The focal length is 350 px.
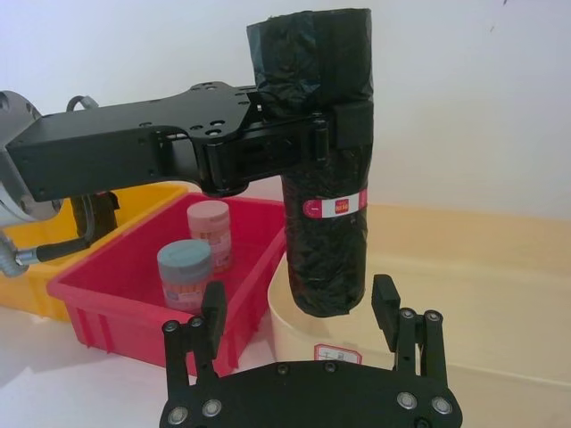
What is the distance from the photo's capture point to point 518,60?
0.37 metres

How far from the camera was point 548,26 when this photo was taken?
34.7 centimetres

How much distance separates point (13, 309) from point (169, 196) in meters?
0.21

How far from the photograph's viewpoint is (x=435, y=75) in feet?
1.30

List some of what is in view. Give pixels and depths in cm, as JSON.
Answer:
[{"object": "blue-lidded jar", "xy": [184, 272], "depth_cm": 30.7}, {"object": "pink-lidded jar", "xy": [211, 233], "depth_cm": 40.5}, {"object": "small red-and-white label", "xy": [337, 206], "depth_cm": 16.8}]

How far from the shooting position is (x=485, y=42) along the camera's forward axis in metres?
0.37

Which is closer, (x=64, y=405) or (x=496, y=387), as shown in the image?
(x=496, y=387)

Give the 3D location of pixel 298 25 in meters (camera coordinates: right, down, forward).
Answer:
(0.004, -0.072, 0.132)

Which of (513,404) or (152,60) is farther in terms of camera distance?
(152,60)

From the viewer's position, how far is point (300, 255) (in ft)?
0.61

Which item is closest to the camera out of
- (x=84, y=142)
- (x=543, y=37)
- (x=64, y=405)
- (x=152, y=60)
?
(x=84, y=142)

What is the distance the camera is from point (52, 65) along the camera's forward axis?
0.56m

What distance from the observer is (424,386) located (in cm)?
10.5

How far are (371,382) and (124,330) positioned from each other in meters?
0.26

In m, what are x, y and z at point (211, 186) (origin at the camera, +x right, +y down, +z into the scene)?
(-0.029, -0.010, 0.134)

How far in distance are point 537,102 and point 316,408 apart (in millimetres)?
422

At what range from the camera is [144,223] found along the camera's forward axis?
41.4 cm

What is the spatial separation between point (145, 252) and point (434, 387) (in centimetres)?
37.9
